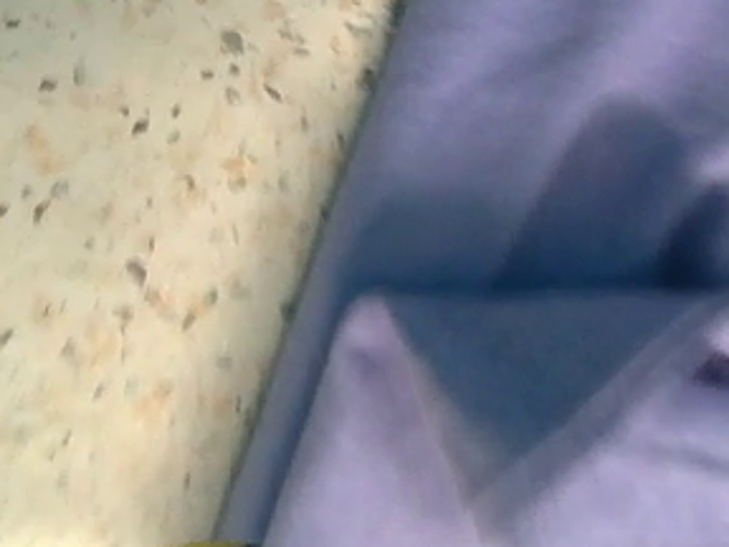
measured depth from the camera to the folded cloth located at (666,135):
18 cm.
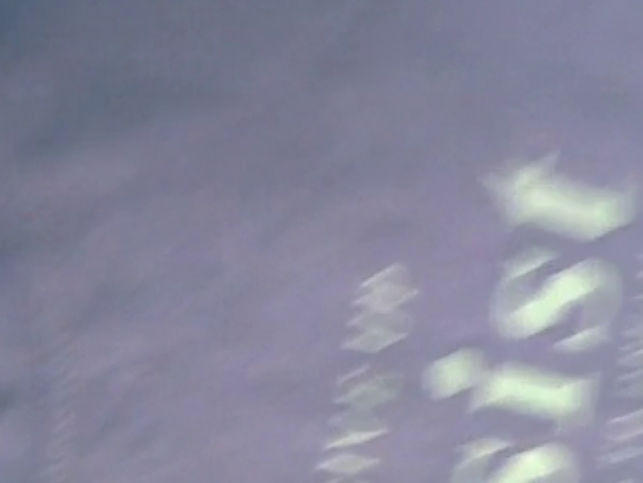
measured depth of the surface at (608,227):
24 cm.
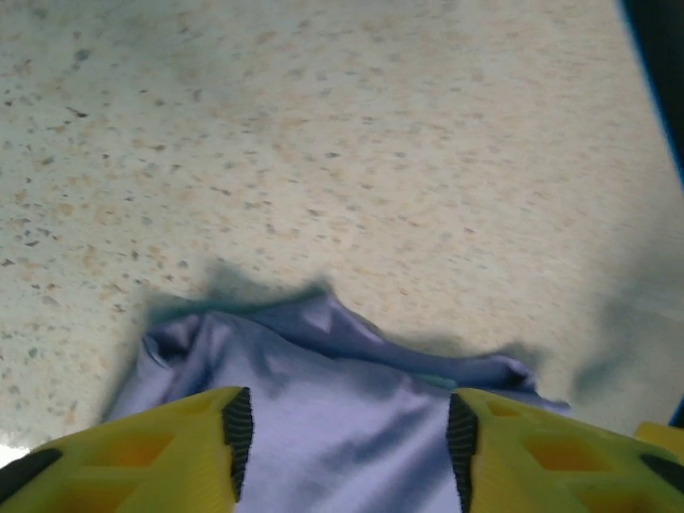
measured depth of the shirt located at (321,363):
18 cm.
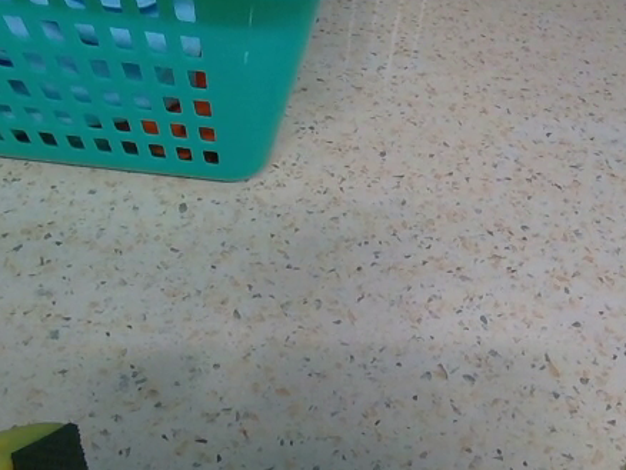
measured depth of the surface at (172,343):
19 cm.
